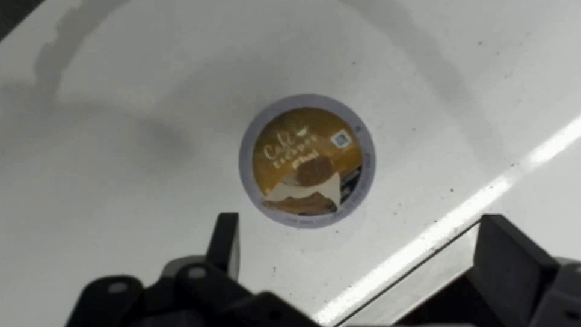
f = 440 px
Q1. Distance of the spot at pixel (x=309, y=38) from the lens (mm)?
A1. Roughly 201 mm.

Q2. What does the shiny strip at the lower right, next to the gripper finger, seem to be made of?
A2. Probably metal

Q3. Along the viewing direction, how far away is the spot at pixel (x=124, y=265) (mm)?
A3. It's 212 mm away.

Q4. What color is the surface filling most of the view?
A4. The surface is white or light grey.

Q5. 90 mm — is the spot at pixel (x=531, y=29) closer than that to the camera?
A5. No

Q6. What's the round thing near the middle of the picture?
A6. It looks like a coffee pod seen from above, with a printed lid.

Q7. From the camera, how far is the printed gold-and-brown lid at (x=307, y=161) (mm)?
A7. Roughly 163 mm.

